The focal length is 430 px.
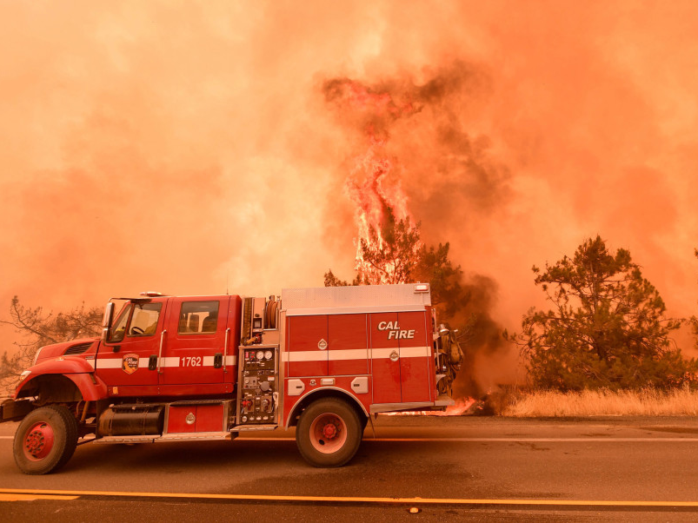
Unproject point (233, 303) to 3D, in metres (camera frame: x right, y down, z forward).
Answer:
(-2.01, 0.74, 7.62)

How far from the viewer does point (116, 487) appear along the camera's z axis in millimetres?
6268

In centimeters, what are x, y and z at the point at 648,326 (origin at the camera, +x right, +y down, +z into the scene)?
(1120, 243, 1562)

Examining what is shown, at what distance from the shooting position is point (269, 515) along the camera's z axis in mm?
4945

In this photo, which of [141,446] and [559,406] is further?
[559,406]

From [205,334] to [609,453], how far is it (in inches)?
279

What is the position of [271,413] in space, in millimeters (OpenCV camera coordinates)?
(-1253, 2492, 7071)

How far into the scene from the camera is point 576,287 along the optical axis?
17.5 m

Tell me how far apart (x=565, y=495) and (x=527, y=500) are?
1.77 feet

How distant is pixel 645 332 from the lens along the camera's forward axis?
15.6 metres

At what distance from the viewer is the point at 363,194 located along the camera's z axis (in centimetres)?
3345

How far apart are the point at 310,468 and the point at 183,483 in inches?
73.1

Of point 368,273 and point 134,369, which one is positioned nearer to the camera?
point 134,369

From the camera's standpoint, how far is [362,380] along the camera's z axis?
6.96 m

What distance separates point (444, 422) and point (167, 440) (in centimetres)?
661

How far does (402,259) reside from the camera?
73.0ft

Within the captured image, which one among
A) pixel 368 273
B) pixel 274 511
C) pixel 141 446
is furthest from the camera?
pixel 368 273

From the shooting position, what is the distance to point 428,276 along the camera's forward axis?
22836 millimetres

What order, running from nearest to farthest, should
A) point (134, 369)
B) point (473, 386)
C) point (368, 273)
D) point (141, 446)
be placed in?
1. point (134, 369)
2. point (141, 446)
3. point (368, 273)
4. point (473, 386)

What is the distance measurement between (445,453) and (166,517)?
14.6 ft

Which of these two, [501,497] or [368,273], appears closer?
[501,497]

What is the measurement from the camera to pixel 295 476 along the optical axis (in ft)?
21.1

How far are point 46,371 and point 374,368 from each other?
5443 millimetres
